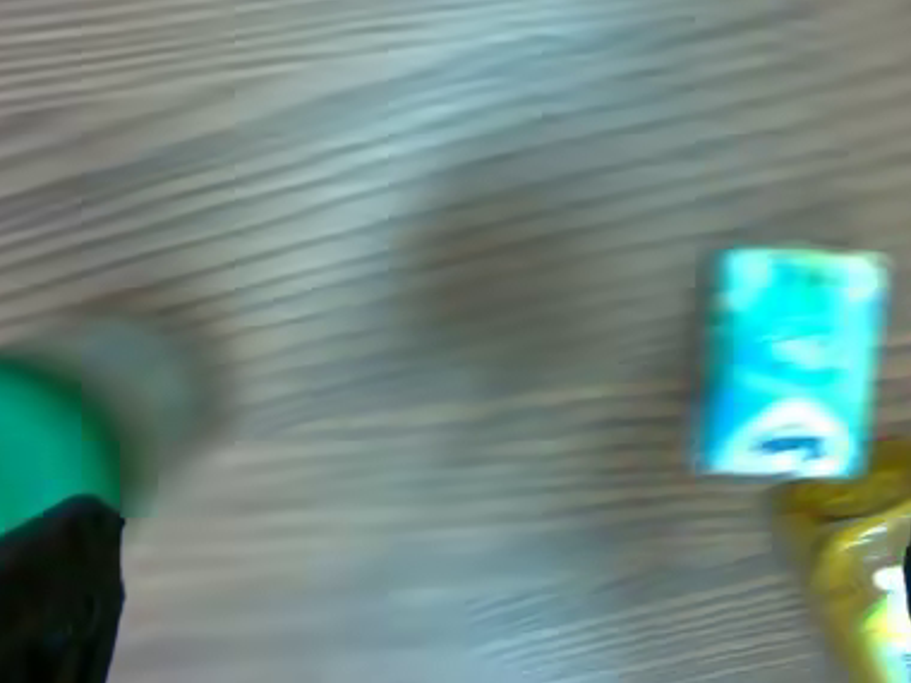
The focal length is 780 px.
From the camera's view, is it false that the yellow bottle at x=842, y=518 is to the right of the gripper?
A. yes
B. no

B. no

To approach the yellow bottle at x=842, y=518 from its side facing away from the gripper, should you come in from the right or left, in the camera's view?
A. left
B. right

B. right

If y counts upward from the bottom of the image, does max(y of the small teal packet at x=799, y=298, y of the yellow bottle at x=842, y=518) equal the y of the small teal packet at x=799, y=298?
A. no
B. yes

B. yes

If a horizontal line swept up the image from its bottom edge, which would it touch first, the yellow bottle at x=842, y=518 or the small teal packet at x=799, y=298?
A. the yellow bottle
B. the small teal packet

A. the yellow bottle

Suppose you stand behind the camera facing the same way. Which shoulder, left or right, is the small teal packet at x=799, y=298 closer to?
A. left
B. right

B. right

